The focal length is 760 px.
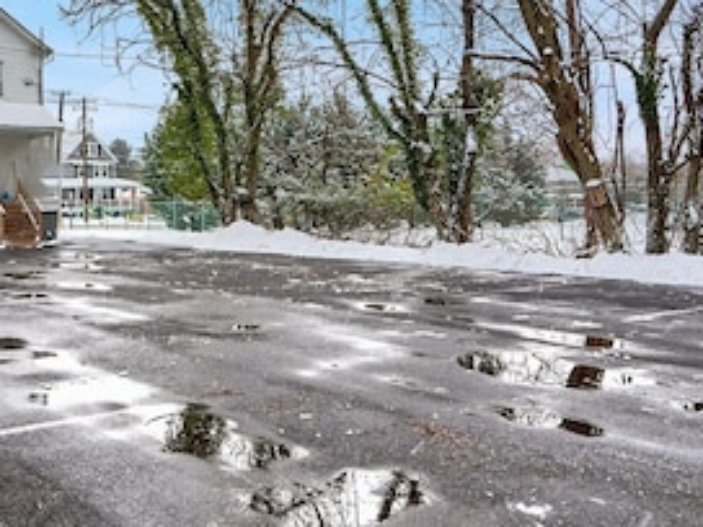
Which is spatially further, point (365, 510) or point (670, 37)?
point (670, 37)

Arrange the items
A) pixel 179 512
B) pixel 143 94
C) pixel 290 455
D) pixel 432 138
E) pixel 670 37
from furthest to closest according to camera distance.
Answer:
pixel 143 94 → pixel 432 138 → pixel 670 37 → pixel 290 455 → pixel 179 512

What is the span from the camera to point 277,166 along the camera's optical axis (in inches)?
918

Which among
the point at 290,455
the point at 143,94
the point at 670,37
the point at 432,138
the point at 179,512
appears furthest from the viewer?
the point at 143,94

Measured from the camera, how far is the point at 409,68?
1608cm

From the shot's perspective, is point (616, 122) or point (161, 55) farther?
point (161, 55)

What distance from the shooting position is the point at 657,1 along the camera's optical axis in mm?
12939

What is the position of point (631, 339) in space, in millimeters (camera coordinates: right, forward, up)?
(2202, 6873, -577)

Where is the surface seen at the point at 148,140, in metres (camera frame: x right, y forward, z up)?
(-11.08, 39.47, 6.68)

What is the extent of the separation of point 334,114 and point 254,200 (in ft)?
18.6

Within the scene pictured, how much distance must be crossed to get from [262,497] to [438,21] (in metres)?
13.4

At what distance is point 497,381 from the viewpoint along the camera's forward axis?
5.25 metres

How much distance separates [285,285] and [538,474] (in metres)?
6.94

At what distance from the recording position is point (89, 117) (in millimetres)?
46019

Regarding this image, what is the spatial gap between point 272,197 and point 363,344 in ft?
54.8

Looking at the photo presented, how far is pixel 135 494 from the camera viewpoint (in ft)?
10.2

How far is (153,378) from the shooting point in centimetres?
501

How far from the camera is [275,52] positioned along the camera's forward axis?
1773 cm

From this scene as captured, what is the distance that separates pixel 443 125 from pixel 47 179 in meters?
12.1

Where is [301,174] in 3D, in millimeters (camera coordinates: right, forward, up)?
(-1659, 23478, 2810)

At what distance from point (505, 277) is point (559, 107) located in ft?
10.9

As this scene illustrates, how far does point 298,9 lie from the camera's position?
16.2 m

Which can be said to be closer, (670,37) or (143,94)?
(670,37)
